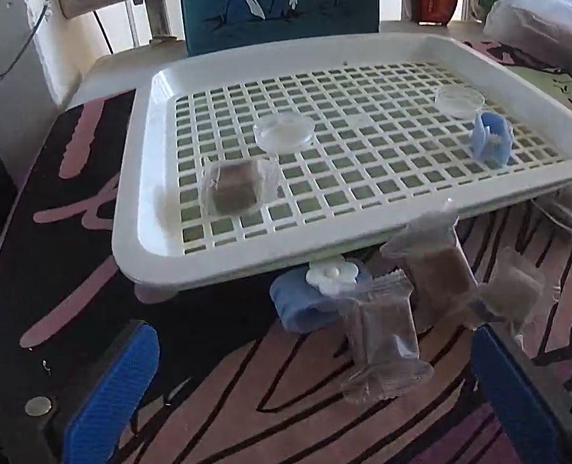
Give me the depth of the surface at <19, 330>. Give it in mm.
169 mm
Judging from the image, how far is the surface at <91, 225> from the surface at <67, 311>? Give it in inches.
2.5 in
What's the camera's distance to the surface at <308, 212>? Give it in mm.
203 mm
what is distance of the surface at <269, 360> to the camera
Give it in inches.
6.2 in
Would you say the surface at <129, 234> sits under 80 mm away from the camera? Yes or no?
No
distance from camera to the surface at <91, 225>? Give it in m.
0.224 m
